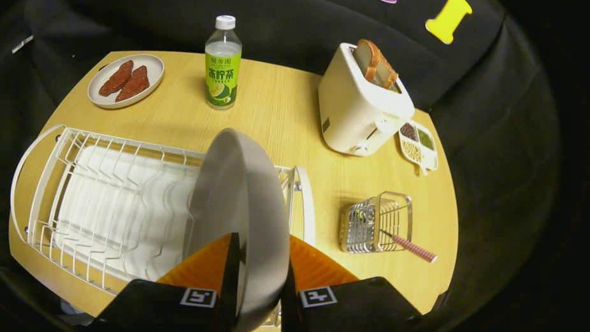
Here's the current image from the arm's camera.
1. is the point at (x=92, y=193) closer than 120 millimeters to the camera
no
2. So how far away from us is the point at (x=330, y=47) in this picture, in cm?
around 53.8 centimeters
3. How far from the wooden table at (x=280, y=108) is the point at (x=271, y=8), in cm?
around 33.1 centimeters
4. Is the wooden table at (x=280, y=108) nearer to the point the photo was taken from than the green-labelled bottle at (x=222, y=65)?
no
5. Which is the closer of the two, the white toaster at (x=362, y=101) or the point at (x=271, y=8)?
the white toaster at (x=362, y=101)
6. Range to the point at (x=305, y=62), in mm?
around 593 millimeters
